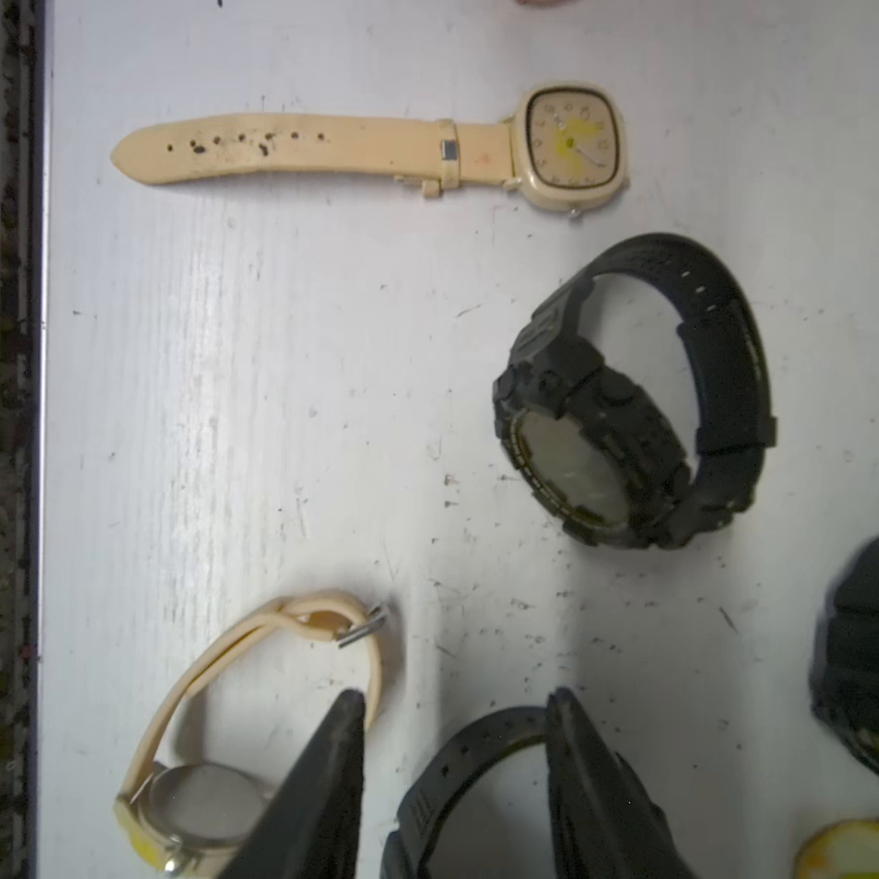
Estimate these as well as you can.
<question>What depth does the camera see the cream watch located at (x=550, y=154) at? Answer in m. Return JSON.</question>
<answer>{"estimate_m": 0.145}</answer>
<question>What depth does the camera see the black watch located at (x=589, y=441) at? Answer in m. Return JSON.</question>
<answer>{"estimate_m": 0.110}</answer>
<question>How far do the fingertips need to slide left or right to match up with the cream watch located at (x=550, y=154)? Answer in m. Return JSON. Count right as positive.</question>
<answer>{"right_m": 0.026}</answer>
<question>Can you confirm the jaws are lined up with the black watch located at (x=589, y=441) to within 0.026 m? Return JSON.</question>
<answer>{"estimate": false}</answer>
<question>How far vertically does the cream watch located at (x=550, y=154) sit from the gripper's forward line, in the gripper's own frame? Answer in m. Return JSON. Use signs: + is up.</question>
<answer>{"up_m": 0.092}</answer>
